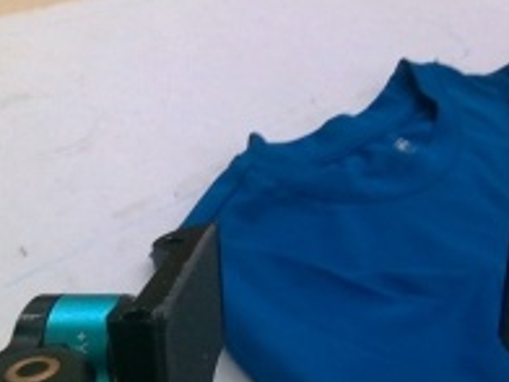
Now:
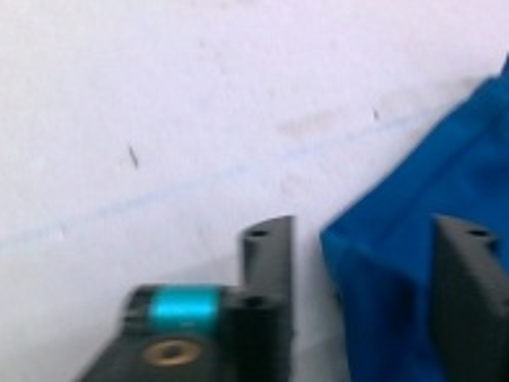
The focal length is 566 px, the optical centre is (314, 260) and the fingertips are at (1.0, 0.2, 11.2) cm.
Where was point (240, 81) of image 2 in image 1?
[85, 196]
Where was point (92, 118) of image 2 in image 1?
out of view
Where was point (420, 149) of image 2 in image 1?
[198, 206]
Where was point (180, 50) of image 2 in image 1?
[44, 187]
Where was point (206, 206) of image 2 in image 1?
[72, 267]
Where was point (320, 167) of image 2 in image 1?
[141, 231]
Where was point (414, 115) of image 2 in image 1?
[200, 188]
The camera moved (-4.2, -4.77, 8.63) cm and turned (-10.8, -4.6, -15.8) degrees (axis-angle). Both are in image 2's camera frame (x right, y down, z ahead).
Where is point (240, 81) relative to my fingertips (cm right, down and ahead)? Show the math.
In image 1: (85, 196)
Lens distortion: small
With the camera's turn undone = (85, 196) rotated by (10.8, 4.6, 15.8) degrees = (167, 33)
Parallax in x = 167 - 240 = -73 px
Pixels from centre = 167 - 314 = -147 px
Depth = (focal length × move right - pixels from centre × move ahead) / parallax = (566 × (-4.2) - (-147) × 8.63) / (-73) = (-2377.2 - (-1268.61)) / (-73) = -1108.59 / (-73) = 15.2 cm
Right of the camera = (x - centre x) × depth / focal length = (240 - 314) × 15.2 / 566 = -2.0 cm
Down from the camera = (y - centre y) × depth / focal length = (81 - 260) × 15.2 / 566 = -4.8 cm
Offset = (right, down, depth) - fingertips = (-2.0, -4.8, 15.2) - (1.0, 0.2, 11.2) = (-3.0, -5.0, 4.0) cm
Between the fingers? no
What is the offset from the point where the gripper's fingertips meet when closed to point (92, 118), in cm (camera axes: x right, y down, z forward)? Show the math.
In image 1: out of view, so can't triangulate
Estimated depth ≈ 13.3 cm
Right of the camera = (x - centre x) × depth / focal length = (92 - 314) × 13.3 / 566 = -5.2 cm
Down from the camera = (y - centre y) × depth / focal length = (118 - 260) × 13.3 / 566 = -3.3 cm
Offset = (right, down, depth) - fingertips = (-5.2, -3.3, 13.3) - (1.0, 0.2, 11.2) = (-6.2, -3.5, 2.1) cm
Between the fingers? no
